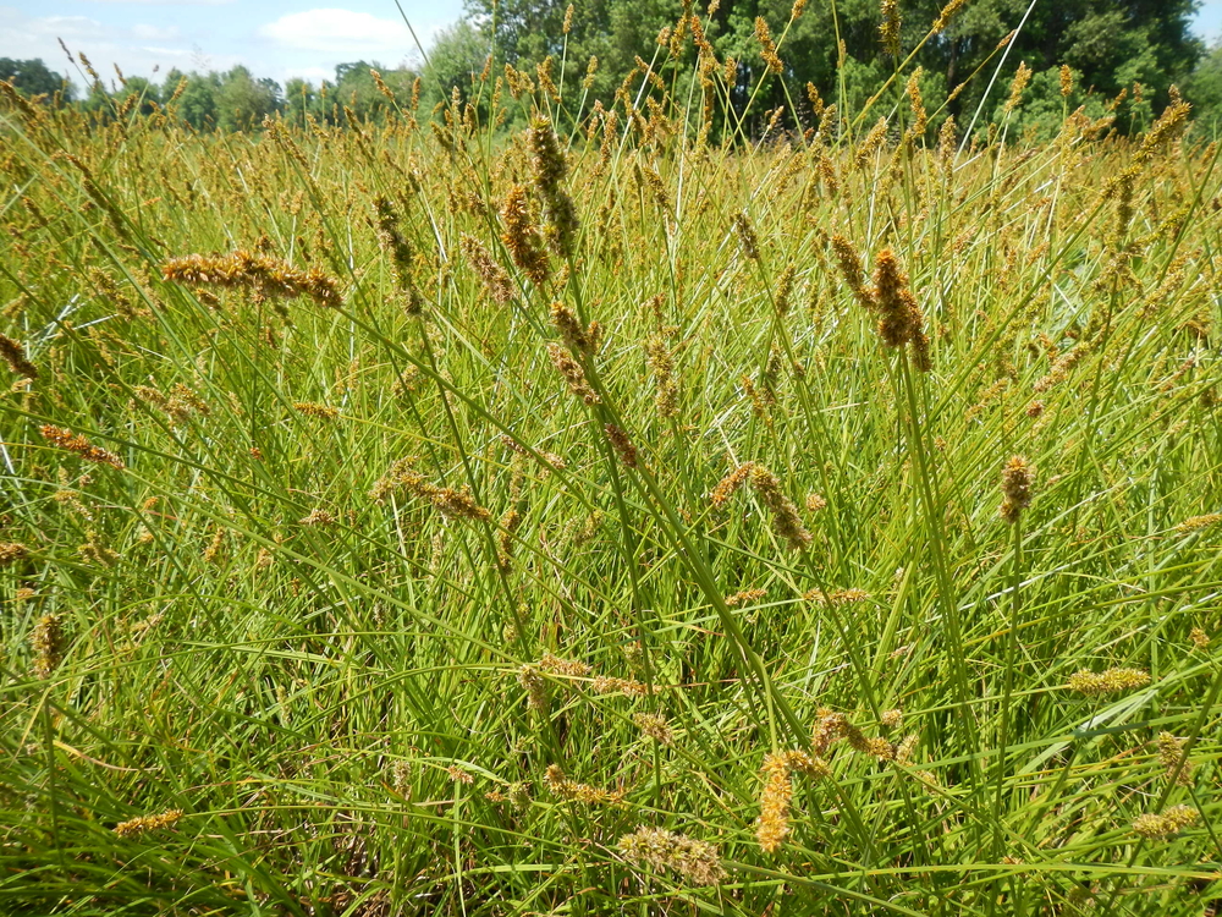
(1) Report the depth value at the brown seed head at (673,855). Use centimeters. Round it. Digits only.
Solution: 32
